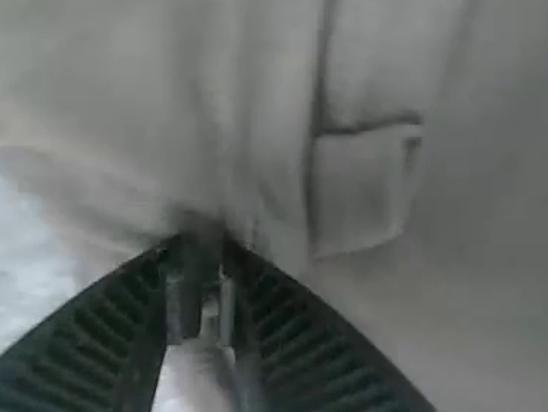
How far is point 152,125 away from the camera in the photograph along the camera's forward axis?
13.0 centimetres

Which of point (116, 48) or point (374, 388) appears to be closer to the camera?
point (374, 388)

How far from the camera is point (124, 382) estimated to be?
9.5 centimetres

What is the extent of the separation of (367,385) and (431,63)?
0.063m

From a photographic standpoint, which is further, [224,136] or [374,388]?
[224,136]

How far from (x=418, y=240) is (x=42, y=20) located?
0.289ft

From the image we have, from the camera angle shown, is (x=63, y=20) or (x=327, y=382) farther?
(x=63, y=20)

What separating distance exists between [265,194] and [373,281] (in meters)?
0.032

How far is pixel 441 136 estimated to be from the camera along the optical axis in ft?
0.441

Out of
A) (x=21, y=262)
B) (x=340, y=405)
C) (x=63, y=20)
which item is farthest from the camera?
(x=21, y=262)

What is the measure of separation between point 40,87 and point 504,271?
103mm

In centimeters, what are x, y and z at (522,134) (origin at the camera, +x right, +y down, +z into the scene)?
(4.9, -1.4, 13.6)

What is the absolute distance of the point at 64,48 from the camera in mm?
121

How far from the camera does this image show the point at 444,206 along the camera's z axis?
14.2 centimetres

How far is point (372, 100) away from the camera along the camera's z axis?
12.9 cm

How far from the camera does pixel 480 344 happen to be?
15.4 centimetres

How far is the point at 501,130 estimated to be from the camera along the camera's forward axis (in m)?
0.135

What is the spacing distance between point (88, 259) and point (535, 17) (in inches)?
3.92

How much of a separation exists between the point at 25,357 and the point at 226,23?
6.7cm

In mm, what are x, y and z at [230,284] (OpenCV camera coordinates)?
(-8, 14, 121)

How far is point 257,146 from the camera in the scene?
132 mm

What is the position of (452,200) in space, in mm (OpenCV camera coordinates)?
(37, -1, 142)

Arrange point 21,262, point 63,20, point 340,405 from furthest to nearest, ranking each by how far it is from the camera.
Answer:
point 21,262
point 63,20
point 340,405
